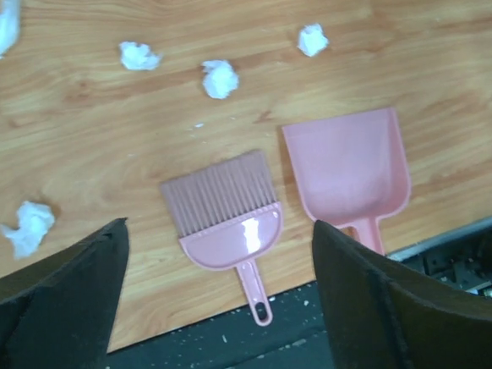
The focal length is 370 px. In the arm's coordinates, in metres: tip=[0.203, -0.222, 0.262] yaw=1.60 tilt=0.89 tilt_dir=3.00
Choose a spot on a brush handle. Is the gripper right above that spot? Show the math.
Brush handle: pixel (247, 269)
Going straight down, the gripper lands at: (173, 195)
Offset right in the image ≈ 0.085 m
Offset up in the image ≈ -0.085 m
Image right, in the arm's axes = (cos(yaw), sin(yaw)) = (cos(1.60), sin(1.60)) = (-0.029, 1.000)
Image up, in the arm's axes = (-sin(yaw), cos(yaw)) = (-1.000, -0.029)
Move = offset right * image right + offset up * image up = 0.085 * (-0.029, 1.000) + (-0.085) * (-1.000, -0.029) = (0.083, 0.087) m
Target = tip + move = (0.203, -0.222) + (0.083, 0.087) = (0.286, -0.135) m
Length of the move = sqrt(0.083^2 + 0.087^2) = 0.120 m
Lined up (within 0.02 m)? 0.120 >= 0.02, so no
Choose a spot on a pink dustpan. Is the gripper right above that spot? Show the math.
Pink dustpan: pixel (347, 151)
Going straight down, the gripper lands at: (173, 195)
Offset right in the image ≈ 0.206 m
Offset up in the image ≈ 0.052 m
Image right, in the arm's axes = (cos(yaw), sin(yaw)) = (cos(1.60), sin(1.60)) = (-0.029, 1.000)
Image up, in the arm's axes = (-sin(yaw), cos(yaw)) = (-1.000, -0.029)
Move = offset right * image right + offset up * image up = 0.206 * (-0.029, 1.000) + 0.052 * (-1.000, -0.029) = (-0.058, 0.204) m
Target = tip + move = (0.203, -0.222) + (-0.058, 0.204) = (0.145, -0.018) m
Length of the move = sqrt((-0.058)^2 + 0.204^2) = 0.212 m
Lined up (within 0.02 m)? 0.212 >= 0.02, so no
